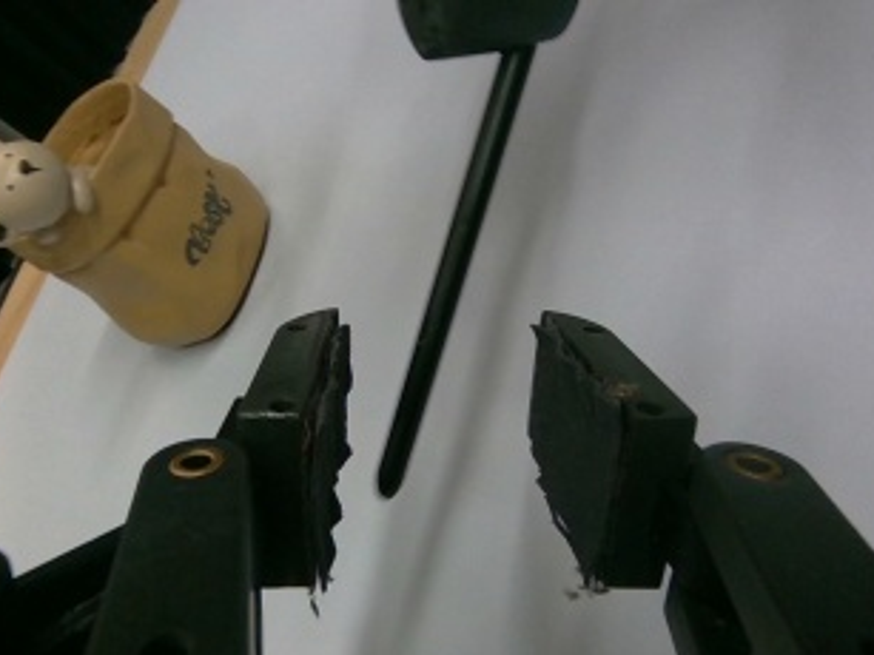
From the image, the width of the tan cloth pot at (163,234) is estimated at 9.3 cm.
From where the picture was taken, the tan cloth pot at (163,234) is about 22.6 cm away.
